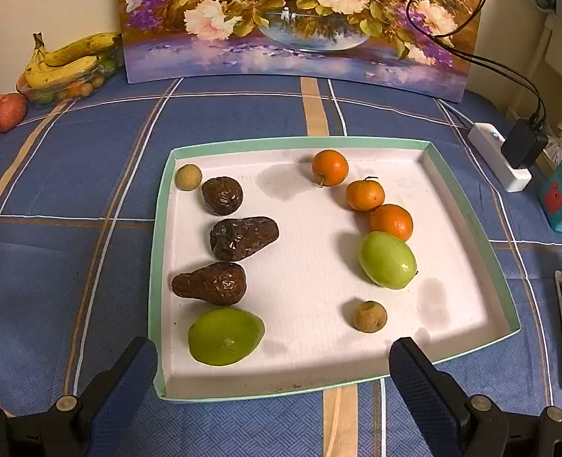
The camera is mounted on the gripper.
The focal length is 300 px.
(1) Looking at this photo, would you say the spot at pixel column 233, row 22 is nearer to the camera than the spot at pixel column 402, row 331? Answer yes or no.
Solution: No.
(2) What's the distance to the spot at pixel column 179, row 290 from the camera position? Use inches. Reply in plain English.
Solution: Roughly 8.3in.
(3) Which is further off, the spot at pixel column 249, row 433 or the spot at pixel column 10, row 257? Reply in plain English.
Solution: Probably the spot at pixel column 10, row 257.
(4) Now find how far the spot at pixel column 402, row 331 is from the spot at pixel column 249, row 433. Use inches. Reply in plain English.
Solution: Close to 5.5in.
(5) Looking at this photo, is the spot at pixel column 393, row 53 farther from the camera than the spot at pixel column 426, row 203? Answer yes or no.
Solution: Yes.
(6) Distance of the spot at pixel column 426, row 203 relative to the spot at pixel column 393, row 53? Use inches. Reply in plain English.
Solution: Roughly 11.1in.
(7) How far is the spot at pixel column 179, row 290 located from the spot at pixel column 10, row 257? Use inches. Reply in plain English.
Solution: That's roughly 8.8in.
